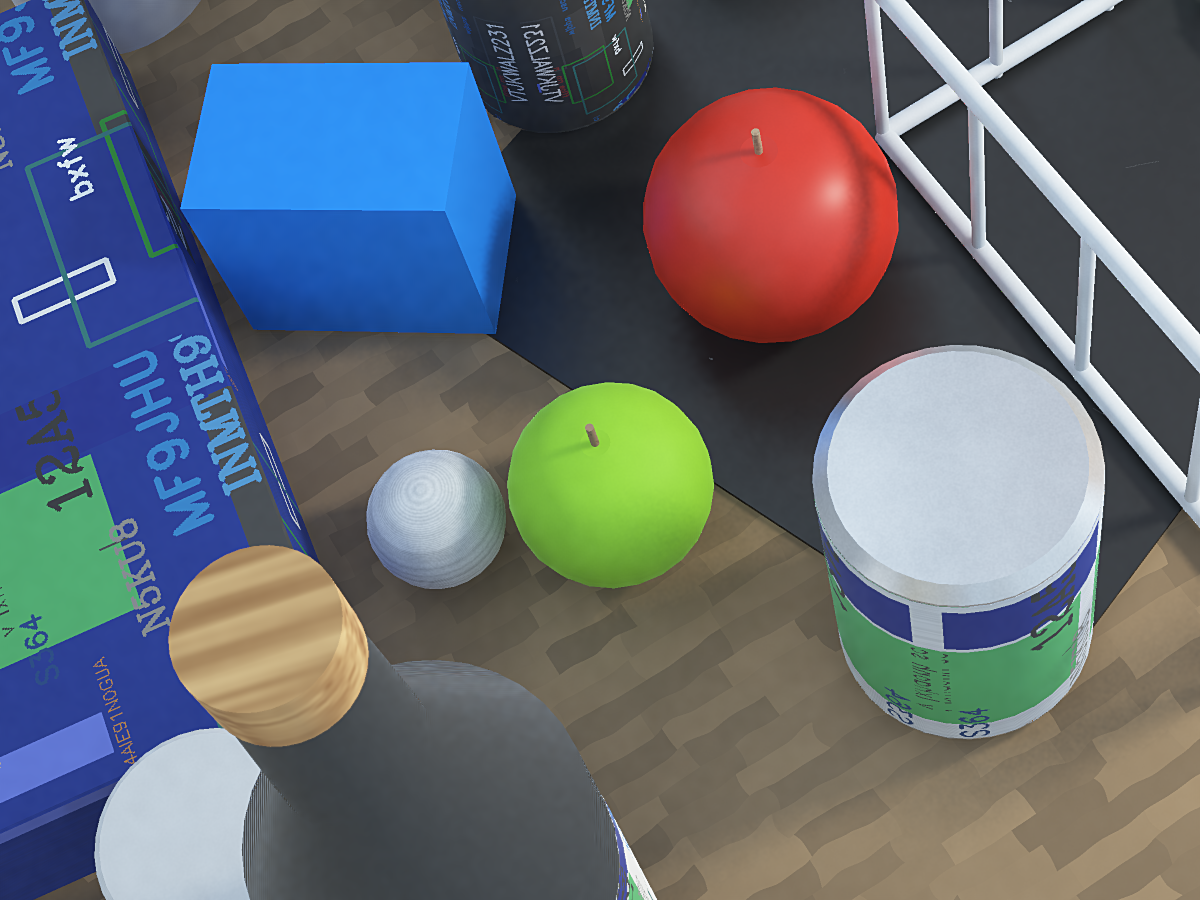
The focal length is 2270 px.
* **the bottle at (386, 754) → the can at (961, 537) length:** 20.8 cm
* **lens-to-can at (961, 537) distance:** 56.9 cm
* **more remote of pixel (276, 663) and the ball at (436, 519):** the ball at (436, 519)
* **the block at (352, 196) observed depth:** 68.6 cm
